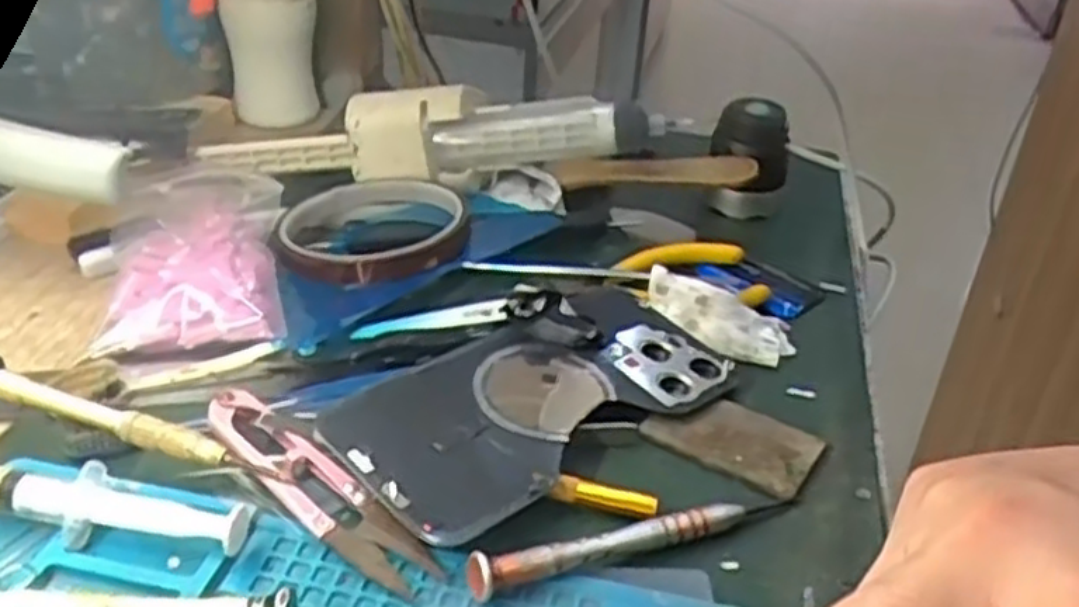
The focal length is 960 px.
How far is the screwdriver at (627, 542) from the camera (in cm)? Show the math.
Edges: (471, 594), (791, 500)
Physical size across the view: about 10.4 cm
Size in the image = sqrt((791 - 471)^2 + (594 - 500)^2) = 334 px
Depth = focal length * physical size / size in the image = 960 * 10.4 / 334 = 29.9 cm
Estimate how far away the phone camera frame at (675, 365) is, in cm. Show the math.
Edges: (615, 333), (715, 387)
Physical size across the view: about 4.5 cm
Size in the image = sqrt((715 - 615)^2 + (387 - 333)^2) = 114 px
Depth = focal length * physical size / size in the image = 960 * 4.5 / 114 = 37.9 cm
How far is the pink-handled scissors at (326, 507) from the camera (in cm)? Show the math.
Edges: (213, 398), (412, 597)
Physical size across the view: about 9.0 cm
Size in the image = sqrt((412 - 213)^2 + (597 - 398)^2) = 281 px
Depth = focal length * physical size / size in the image = 960 * 9.0 / 281 = 30.7 cm
